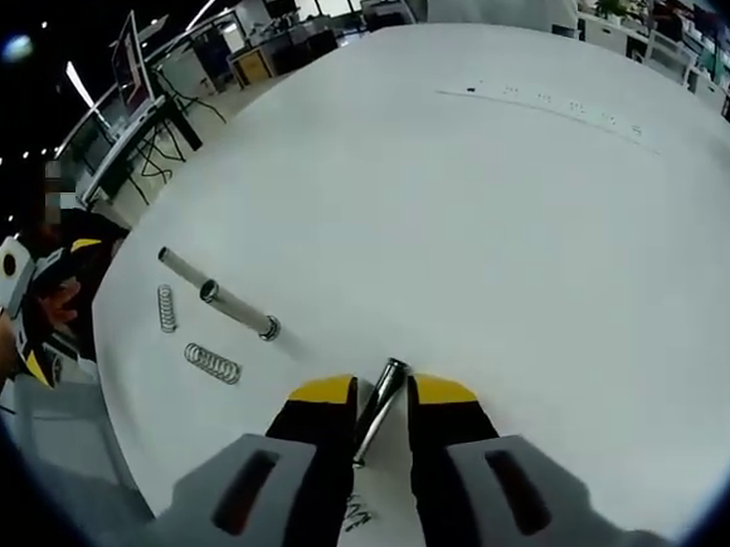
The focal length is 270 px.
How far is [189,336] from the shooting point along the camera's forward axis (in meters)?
0.186

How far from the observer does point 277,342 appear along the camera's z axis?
0.521 ft

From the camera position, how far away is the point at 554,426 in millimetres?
88

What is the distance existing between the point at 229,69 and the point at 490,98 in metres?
5.719

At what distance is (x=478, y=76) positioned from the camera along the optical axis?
10.91 inches

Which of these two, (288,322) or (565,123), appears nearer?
(288,322)

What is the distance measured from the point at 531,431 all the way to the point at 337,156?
26.6cm

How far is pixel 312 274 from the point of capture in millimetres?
178

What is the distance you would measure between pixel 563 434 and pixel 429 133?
10.10 inches

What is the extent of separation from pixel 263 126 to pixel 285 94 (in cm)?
14.5

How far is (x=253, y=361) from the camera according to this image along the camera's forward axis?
157 mm

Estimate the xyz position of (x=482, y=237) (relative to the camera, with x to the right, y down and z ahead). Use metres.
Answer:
(0.073, -0.022, 0.153)

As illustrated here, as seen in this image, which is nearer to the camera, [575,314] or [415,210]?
[575,314]

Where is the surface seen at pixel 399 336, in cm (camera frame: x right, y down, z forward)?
(1.8, 3.4, 13.9)

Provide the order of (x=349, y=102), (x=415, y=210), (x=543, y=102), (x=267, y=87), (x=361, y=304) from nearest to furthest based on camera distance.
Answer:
(x=361, y=304) → (x=415, y=210) → (x=543, y=102) → (x=349, y=102) → (x=267, y=87)

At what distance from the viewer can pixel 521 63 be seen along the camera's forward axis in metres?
0.285

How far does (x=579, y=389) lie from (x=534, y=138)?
0.209 meters

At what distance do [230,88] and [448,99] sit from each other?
5907 mm

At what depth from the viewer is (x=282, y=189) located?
243 millimetres

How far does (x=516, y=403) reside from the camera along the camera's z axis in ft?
0.336

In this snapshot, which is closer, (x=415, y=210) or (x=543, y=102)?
(x=415, y=210)

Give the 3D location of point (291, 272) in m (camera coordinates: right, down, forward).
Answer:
(-0.052, -0.001, 0.185)

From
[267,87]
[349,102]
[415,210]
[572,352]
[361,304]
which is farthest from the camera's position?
[267,87]
